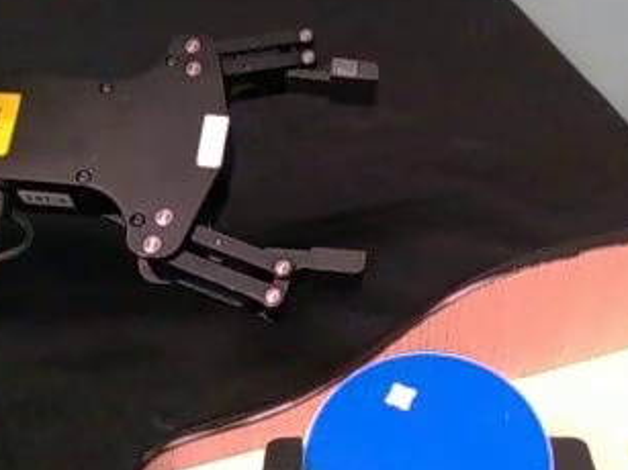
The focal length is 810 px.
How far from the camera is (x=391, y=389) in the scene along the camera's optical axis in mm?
160

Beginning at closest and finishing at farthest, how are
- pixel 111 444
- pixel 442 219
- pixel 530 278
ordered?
pixel 530 278 < pixel 111 444 < pixel 442 219

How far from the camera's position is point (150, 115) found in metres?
0.28

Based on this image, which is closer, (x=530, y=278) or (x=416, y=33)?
(x=530, y=278)

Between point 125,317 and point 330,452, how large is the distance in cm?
26.9

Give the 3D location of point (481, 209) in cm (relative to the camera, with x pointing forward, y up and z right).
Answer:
(45.3, 1.5, 9.6)

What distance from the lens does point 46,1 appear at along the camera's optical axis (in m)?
0.65

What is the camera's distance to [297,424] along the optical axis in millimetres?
250

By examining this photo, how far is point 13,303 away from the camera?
0.42 m

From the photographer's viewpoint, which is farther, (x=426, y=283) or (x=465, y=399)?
(x=426, y=283)

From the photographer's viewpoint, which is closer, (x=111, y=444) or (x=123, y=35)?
(x=111, y=444)

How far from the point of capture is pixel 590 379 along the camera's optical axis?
264mm

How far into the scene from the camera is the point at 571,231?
0.43m

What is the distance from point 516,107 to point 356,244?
0.17m

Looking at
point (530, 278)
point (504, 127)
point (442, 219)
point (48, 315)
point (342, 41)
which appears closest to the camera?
point (530, 278)

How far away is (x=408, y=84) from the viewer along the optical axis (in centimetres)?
54.8

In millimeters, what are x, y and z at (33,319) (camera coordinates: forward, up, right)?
(408, -41, -136)

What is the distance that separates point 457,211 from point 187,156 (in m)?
0.21

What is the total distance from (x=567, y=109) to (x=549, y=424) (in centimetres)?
31.9

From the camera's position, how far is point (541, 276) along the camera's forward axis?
0.23 metres

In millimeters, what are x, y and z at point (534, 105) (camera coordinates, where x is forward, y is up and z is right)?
(527, 87, 148)

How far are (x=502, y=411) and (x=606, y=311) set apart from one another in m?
0.11

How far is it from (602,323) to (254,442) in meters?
0.12
